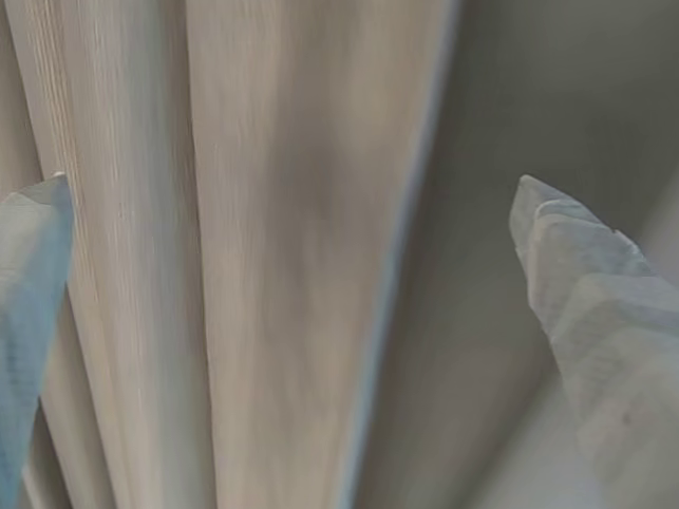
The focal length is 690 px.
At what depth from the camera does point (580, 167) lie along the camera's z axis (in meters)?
0.245

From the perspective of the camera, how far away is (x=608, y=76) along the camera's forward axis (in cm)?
22.6

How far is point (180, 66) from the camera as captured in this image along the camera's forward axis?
0.217 metres

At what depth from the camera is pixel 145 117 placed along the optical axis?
22.3cm

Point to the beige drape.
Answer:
[247, 166]
